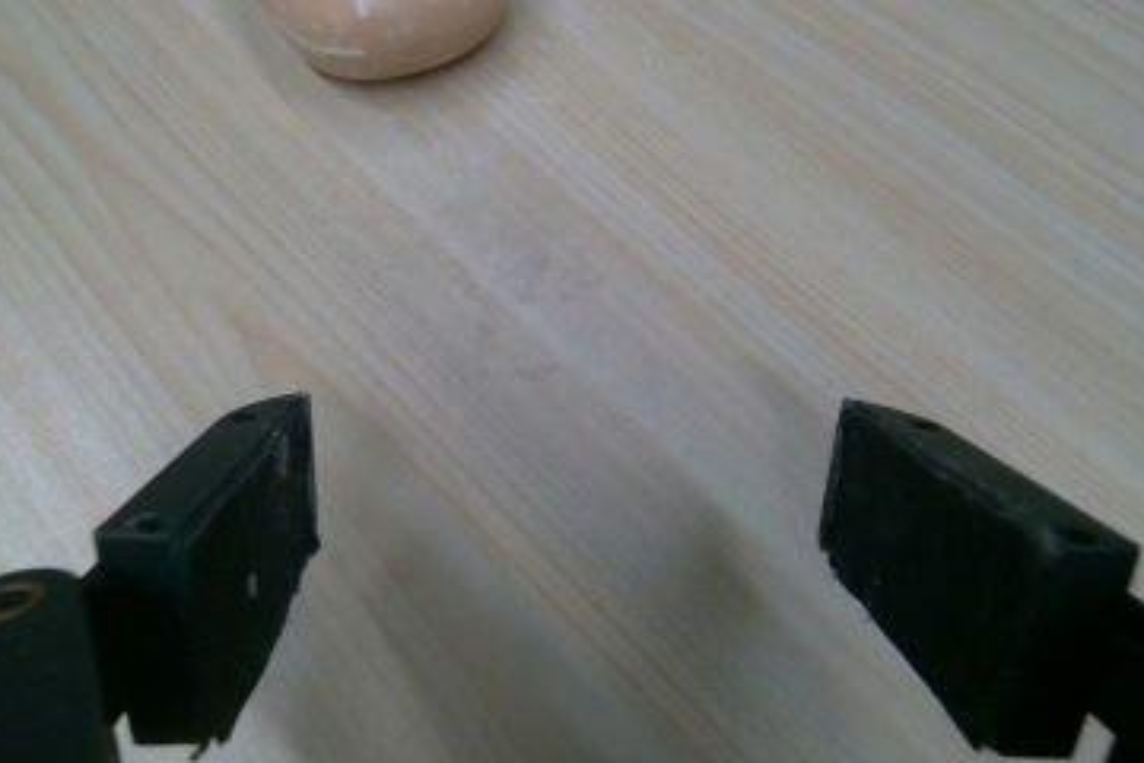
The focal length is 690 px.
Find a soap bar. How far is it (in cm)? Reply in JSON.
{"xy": [360, 39], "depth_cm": 13.4}
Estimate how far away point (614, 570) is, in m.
0.117
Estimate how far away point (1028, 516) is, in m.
0.064
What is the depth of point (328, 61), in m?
0.140
